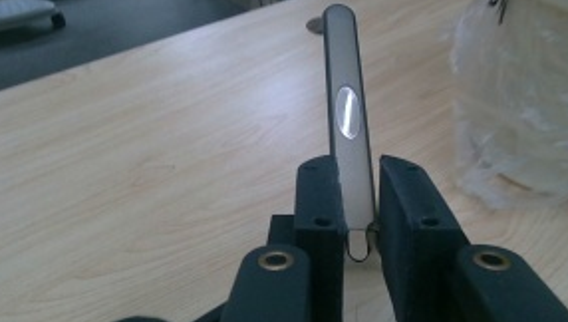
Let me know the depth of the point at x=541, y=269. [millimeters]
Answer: 242 mm.
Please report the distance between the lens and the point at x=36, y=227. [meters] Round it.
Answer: 0.28 m.
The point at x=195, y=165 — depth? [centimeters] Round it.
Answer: 32 cm.
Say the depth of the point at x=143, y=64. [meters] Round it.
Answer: 0.42 m.
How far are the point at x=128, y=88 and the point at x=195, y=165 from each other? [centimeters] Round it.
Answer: 13 cm.
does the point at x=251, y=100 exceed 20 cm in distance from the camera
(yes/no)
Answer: Yes.
